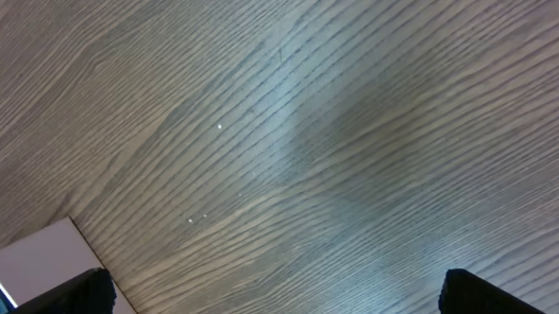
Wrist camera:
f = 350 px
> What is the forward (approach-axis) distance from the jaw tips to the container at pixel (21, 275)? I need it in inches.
6.5
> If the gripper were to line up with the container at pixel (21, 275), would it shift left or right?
left
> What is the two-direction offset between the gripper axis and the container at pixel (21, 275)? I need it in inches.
left 9.0, down 5.9
